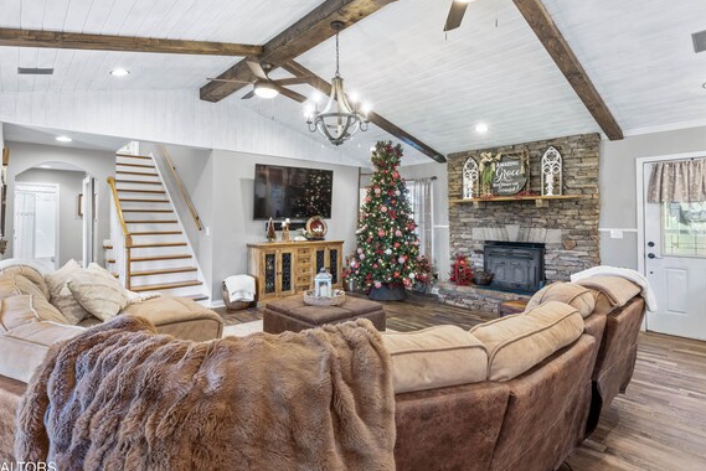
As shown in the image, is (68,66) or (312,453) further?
(68,66)

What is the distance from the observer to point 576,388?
170 cm

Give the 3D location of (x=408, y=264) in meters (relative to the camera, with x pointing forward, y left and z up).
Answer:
(6.19, -0.89, -0.46)

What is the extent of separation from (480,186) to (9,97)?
6.04m

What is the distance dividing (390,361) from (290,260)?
5.17 metres

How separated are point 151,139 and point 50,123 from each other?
3.54 feet

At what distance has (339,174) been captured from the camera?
23.8 feet

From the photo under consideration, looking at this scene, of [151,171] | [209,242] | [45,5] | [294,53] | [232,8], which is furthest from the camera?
[151,171]

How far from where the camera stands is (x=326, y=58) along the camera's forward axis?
433 cm

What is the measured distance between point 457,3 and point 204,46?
7.99 feet

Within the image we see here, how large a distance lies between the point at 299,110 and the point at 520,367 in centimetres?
533

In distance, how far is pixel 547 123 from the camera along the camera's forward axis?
4.99 meters

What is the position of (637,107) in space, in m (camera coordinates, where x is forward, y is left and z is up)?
(4.33, -3.15, 1.43)

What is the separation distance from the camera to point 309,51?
4.20 meters

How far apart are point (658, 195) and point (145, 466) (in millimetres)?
5589

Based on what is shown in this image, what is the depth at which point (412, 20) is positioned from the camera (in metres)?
3.52

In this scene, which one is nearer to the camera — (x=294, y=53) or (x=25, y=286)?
(x=25, y=286)

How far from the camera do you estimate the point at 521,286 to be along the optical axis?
222 inches

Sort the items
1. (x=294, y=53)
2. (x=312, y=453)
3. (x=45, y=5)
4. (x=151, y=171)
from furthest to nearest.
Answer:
1. (x=151, y=171)
2. (x=294, y=53)
3. (x=45, y=5)
4. (x=312, y=453)

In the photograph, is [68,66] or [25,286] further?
[68,66]

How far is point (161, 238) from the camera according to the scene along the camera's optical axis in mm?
6452

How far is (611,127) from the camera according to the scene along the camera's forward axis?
4.64 metres

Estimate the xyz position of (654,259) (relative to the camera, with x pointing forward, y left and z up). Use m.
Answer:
(4.71, -3.59, -0.28)
